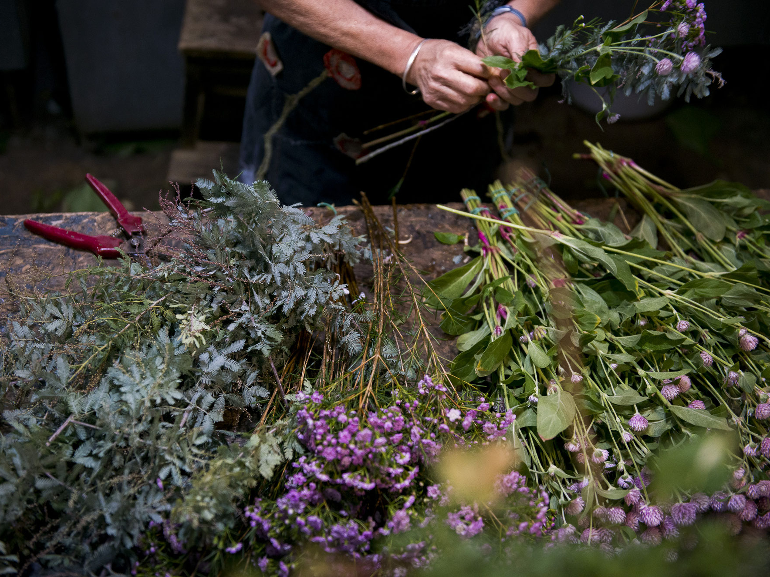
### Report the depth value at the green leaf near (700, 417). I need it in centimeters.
Roughly 71.3 cm.

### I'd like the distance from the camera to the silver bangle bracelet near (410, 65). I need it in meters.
Roughly 0.882 m.

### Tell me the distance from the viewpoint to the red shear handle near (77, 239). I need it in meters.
Roughly 0.847 m.

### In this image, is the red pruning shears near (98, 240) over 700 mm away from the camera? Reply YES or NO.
YES.

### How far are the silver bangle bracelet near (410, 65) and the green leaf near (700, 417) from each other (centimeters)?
Roughly 52.6 cm.

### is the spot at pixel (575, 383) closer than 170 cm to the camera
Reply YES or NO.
YES.

